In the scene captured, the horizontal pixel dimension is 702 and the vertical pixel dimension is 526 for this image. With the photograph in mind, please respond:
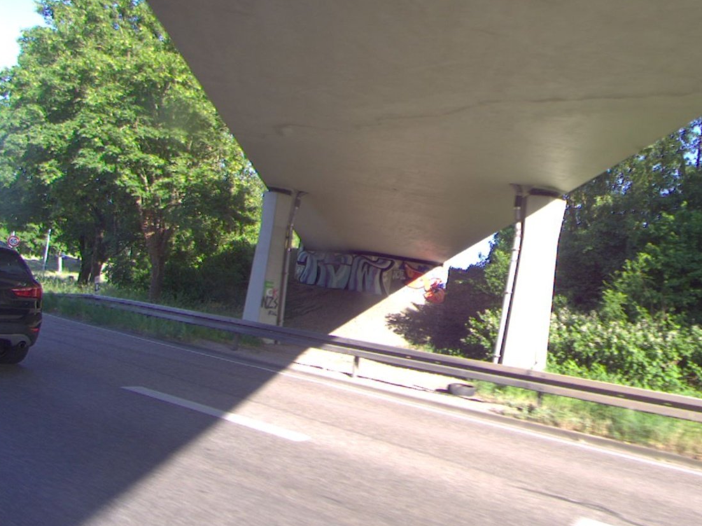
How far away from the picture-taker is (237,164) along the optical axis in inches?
1122

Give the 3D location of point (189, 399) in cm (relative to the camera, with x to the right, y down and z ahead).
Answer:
(-199, 166, 822)

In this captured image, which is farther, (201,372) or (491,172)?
(491,172)

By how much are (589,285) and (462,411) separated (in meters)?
17.5

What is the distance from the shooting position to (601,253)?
2584 cm

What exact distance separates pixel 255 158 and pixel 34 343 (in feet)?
33.1

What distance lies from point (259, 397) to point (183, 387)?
1090mm

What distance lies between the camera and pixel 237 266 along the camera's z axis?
36886 mm

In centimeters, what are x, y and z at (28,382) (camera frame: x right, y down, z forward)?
(-382, 141, 822)

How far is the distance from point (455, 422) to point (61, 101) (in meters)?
20.5

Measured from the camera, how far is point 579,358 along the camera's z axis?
60.4 feet

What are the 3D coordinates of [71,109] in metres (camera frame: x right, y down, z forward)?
(-9.68, -5.17, 24.56)

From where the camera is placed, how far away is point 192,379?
33.3 ft

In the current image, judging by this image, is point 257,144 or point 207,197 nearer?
point 257,144

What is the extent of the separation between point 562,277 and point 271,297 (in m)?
12.3

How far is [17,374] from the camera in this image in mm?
8600

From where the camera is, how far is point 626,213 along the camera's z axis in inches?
1088

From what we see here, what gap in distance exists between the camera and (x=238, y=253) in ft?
118

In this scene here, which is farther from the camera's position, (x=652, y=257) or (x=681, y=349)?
(x=652, y=257)

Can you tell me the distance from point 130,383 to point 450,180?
367 inches

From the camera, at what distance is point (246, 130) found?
14524 millimetres

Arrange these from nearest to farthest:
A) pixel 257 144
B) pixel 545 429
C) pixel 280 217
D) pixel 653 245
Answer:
pixel 545 429 < pixel 257 144 < pixel 280 217 < pixel 653 245

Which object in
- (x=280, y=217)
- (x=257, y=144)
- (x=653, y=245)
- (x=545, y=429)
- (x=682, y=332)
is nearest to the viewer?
(x=545, y=429)
